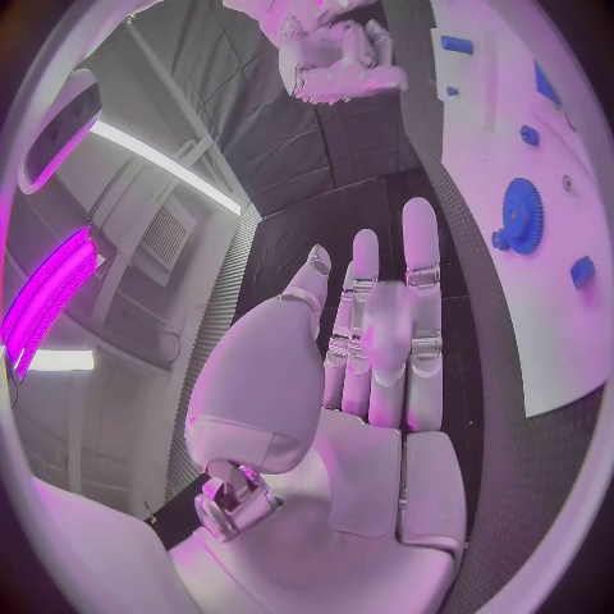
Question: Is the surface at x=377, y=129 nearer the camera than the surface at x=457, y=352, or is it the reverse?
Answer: the surface at x=457, y=352

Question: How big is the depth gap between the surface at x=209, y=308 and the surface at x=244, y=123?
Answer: roughly 805 mm

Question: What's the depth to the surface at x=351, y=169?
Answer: roughly 1045 mm

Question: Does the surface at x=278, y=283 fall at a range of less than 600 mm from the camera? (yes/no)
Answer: no

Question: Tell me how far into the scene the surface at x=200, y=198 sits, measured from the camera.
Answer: roughly 1978 mm

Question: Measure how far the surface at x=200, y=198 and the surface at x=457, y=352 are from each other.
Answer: roughly 2906 mm

